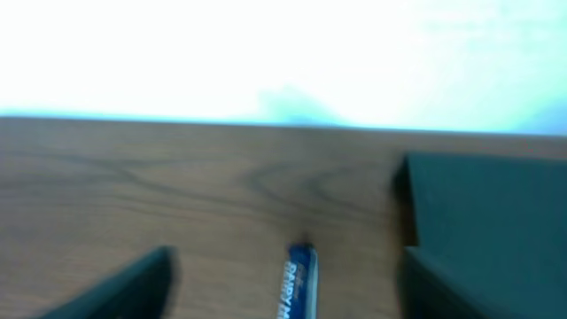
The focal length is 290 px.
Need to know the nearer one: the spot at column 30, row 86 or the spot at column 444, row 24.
the spot at column 444, row 24
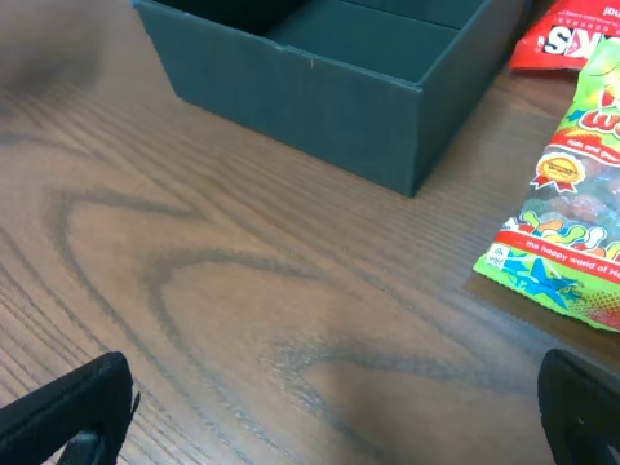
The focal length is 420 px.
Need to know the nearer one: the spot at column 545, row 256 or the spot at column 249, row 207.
the spot at column 545, row 256
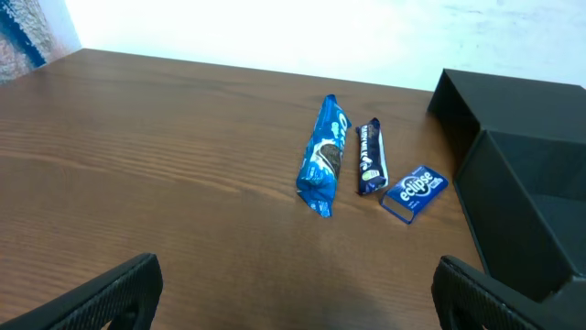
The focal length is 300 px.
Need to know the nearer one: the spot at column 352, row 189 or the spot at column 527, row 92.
the spot at column 352, row 189
